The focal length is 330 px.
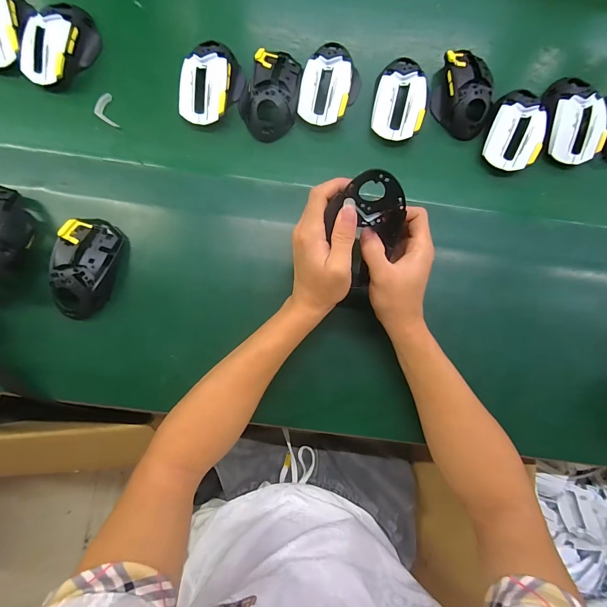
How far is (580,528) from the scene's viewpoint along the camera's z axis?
1.602 feet

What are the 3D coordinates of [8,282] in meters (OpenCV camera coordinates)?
(-0.363, -0.026, 0.399)

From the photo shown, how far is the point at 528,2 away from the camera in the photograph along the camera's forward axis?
59.6 cm

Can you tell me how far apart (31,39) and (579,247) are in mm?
743

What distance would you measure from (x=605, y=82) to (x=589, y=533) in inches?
32.14

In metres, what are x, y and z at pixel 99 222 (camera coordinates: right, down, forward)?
(-0.251, -0.099, 0.399)

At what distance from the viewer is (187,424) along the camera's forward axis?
12.88 inches

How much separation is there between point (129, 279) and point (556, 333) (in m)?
0.549

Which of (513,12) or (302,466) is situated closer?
(302,466)

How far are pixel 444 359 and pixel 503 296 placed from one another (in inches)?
5.88

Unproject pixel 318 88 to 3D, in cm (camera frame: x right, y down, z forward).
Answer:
(1.9, -26.9, 41.0)

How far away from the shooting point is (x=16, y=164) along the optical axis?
0.397 metres

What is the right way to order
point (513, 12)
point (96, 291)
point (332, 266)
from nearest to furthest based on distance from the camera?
point (332, 266) → point (96, 291) → point (513, 12)

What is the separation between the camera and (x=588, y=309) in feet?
1.409

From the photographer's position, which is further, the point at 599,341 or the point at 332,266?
the point at 599,341

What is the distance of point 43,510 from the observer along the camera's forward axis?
0.951m

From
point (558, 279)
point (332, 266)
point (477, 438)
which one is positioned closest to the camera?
point (332, 266)

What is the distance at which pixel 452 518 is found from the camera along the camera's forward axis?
49.1 centimetres

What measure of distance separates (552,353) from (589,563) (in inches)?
13.21

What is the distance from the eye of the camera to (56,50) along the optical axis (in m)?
0.395

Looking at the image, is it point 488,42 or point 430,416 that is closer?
point 430,416

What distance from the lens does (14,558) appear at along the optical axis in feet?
3.019

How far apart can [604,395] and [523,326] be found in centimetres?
12.4
